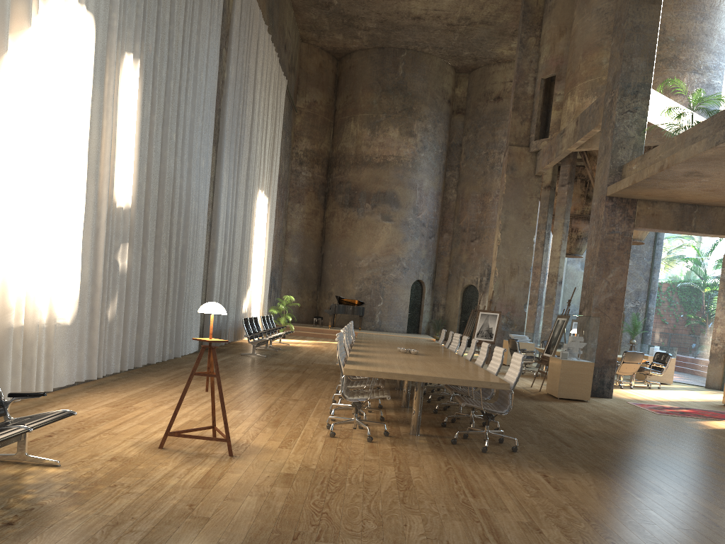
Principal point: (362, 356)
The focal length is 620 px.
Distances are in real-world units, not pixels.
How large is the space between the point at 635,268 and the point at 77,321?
15.9m

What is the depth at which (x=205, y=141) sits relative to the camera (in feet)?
40.5

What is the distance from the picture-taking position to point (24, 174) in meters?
6.15

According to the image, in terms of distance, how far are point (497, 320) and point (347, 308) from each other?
26.5 ft

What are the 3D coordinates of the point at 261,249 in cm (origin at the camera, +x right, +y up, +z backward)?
(-313, 331, -1933)

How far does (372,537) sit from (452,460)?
2.27 metres

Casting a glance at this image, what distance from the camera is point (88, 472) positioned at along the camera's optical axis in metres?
4.49

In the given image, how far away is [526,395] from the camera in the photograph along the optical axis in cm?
1140

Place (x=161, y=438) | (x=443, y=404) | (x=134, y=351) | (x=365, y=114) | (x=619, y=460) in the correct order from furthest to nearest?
(x=365, y=114) > (x=134, y=351) > (x=443, y=404) > (x=619, y=460) > (x=161, y=438)

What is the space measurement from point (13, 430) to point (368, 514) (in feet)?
7.52

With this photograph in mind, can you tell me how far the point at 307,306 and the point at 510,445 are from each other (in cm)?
2040

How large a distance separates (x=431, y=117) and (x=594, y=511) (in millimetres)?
23350

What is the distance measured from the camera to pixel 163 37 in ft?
31.3

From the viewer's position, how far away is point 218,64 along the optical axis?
12.7 meters

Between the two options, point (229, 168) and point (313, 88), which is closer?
point (229, 168)

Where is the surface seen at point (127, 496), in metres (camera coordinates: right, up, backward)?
(-1.53, -0.91, -4.06)

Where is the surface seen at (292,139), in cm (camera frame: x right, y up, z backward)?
(-280, 868, -2500)

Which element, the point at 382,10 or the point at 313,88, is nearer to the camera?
the point at 382,10

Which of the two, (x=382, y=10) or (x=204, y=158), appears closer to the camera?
(x=204, y=158)

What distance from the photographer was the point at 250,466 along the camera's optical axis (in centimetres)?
503

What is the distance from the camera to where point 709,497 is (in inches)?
212

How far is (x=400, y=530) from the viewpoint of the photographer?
389cm

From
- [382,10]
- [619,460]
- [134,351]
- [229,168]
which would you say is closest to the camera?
[619,460]
